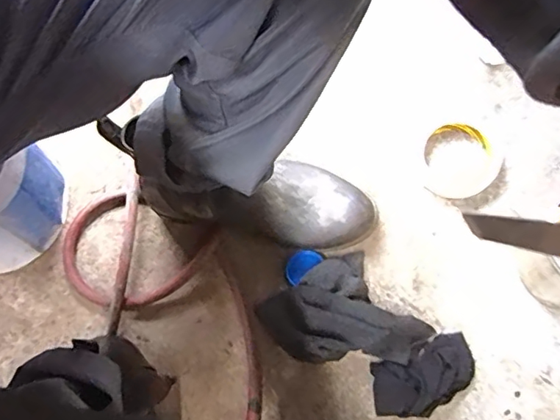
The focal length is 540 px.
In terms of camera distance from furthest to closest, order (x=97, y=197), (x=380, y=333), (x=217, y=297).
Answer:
(x=97, y=197), (x=217, y=297), (x=380, y=333)

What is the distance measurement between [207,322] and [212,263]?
0.07 meters

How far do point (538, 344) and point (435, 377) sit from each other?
0.372 feet

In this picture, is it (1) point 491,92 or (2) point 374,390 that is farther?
(1) point 491,92

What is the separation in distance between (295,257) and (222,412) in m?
0.18

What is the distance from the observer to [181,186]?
1.513ft

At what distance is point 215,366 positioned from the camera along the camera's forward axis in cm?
58.3

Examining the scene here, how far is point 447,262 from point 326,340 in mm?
166

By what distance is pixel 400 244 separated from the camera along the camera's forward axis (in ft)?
2.00

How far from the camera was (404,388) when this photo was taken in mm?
543

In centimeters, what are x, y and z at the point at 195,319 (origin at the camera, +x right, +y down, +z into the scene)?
(-9.5, 12.3, 60.1)

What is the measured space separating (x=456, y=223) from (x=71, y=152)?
1.561 ft

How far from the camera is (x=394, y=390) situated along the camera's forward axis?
21.55 inches

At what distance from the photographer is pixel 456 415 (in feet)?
1.77

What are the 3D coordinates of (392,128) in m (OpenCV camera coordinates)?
(0.136, -0.099, 0.645)

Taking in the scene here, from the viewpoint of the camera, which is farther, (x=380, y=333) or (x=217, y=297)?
(x=217, y=297)

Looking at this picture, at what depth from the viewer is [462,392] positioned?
1.779 ft

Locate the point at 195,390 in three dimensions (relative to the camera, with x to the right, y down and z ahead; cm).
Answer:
(-9.1, 19.3, 57.3)

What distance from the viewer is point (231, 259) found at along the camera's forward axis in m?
0.61

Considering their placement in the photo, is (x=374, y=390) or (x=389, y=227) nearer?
(x=374, y=390)

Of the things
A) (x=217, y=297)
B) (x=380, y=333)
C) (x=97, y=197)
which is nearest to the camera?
(x=380, y=333)

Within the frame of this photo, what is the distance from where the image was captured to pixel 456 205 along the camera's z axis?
609 millimetres

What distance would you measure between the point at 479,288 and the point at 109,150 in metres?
0.47
